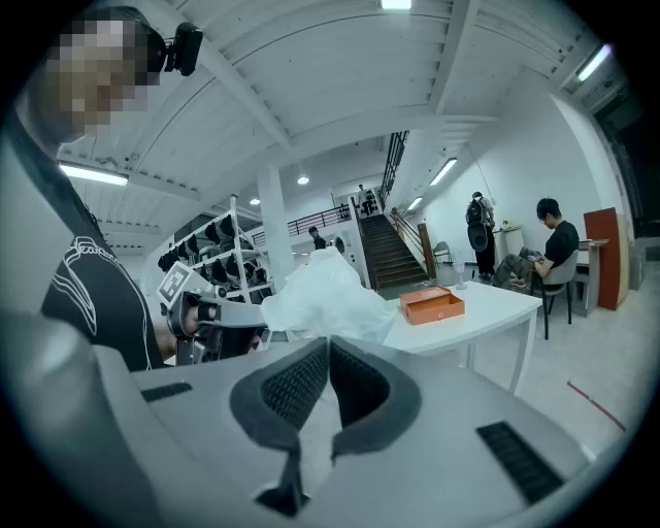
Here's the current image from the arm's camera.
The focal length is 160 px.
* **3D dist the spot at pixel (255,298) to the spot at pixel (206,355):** 3.75 meters
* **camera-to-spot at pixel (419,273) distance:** 3.41 meters
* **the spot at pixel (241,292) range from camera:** 1.38 meters
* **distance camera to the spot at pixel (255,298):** 3.46 meters
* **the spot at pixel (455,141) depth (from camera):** 2.03 meters
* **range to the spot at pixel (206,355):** 0.17 meters
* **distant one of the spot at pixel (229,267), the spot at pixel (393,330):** The spot at pixel (229,267)
